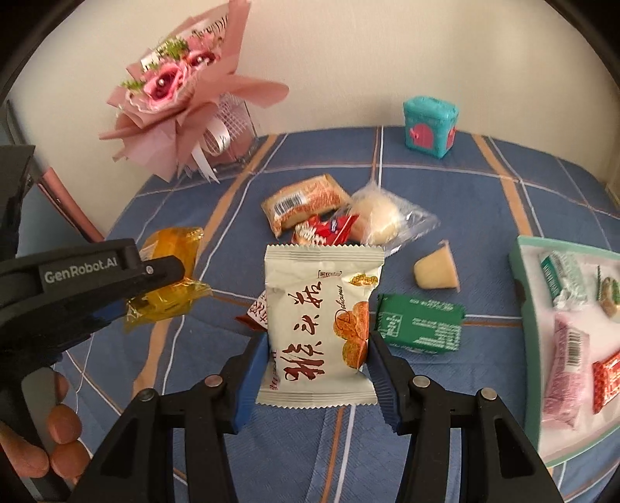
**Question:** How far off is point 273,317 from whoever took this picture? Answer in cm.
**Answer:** 11.6 centimeters.

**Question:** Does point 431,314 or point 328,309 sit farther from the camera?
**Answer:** Point 431,314.

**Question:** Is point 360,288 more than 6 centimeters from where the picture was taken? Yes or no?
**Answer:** Yes.

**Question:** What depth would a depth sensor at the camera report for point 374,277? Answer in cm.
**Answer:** 11.6 centimeters.

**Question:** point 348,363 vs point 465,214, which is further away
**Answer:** Point 465,214.

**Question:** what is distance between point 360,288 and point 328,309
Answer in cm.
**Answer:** 1.9 centimeters.

